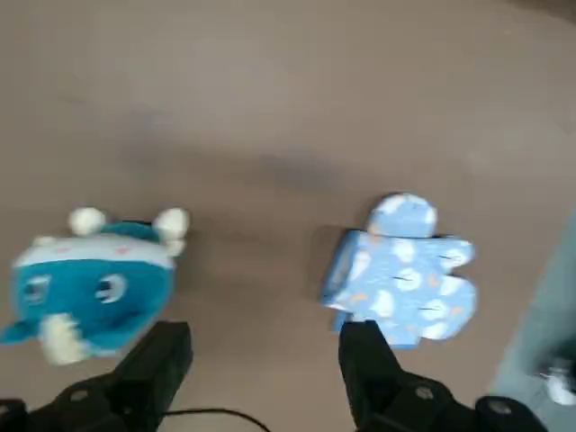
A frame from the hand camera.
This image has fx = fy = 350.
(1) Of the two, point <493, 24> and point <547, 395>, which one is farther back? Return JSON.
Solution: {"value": "point <547, 395>"}
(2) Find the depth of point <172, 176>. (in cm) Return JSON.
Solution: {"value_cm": 45.3}
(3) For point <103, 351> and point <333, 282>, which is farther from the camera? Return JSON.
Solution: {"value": "point <333, 282>"}
